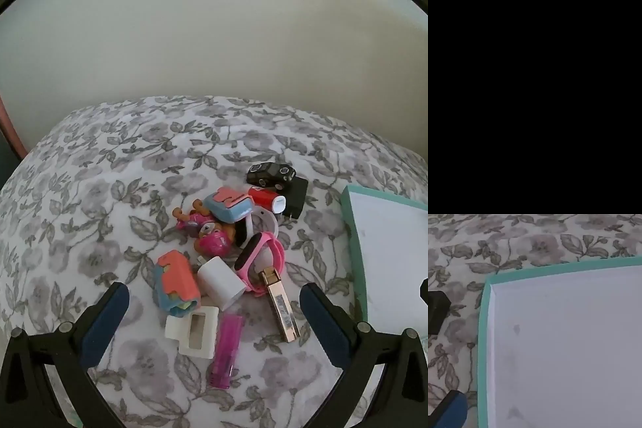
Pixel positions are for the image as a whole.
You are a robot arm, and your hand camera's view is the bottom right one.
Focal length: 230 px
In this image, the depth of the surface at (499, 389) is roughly 22.2 centimetres.
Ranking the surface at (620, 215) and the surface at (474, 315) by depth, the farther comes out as the surface at (620, 215).
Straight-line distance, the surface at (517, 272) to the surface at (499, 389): 13.9 centimetres.
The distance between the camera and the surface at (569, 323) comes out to 25.4 centimetres.
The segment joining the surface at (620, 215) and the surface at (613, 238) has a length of 9.0 centimetres.
